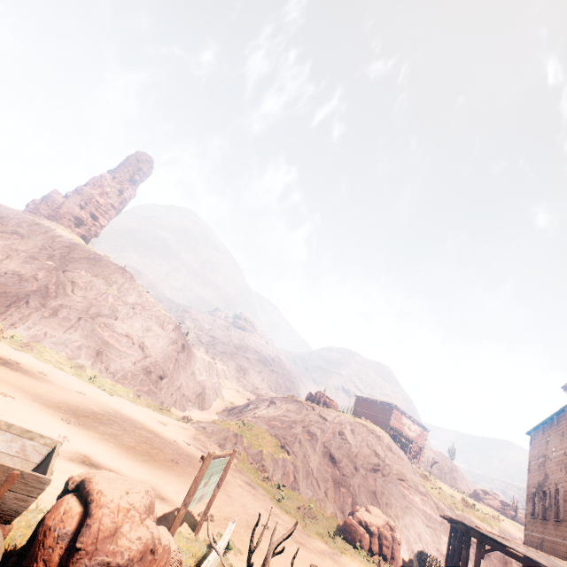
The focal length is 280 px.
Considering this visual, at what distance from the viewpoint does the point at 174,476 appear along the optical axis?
12.1m

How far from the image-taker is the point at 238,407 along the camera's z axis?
39.9 m

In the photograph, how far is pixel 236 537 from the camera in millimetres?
9539

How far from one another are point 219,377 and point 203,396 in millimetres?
13849

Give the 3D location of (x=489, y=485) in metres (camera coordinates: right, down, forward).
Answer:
(57.85, 56.61, 79.62)

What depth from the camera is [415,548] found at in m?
21.7

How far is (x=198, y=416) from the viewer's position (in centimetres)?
3241

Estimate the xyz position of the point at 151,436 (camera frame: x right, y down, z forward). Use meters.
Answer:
(-7.77, 9.03, 16.75)

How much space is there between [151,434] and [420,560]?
66.6 feet

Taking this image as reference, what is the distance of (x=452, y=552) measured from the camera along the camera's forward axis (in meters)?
17.1

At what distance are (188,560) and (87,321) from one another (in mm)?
29447

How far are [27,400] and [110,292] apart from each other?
2636 centimetres

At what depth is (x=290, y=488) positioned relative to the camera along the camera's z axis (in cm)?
2200

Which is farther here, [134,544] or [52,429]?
[52,429]

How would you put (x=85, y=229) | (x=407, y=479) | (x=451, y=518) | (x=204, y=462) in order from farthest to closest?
(x=85, y=229) > (x=407, y=479) > (x=451, y=518) > (x=204, y=462)

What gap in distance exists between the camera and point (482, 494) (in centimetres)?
5266

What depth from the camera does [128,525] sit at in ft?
12.9

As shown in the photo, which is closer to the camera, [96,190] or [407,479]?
[407,479]

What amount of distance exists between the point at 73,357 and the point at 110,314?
6690 mm

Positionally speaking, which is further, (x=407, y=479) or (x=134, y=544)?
(x=407, y=479)

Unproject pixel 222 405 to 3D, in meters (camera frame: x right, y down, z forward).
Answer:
(-8.90, 17.86, 41.56)

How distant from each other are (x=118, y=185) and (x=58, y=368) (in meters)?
53.8

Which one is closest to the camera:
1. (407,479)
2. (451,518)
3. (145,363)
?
(451,518)
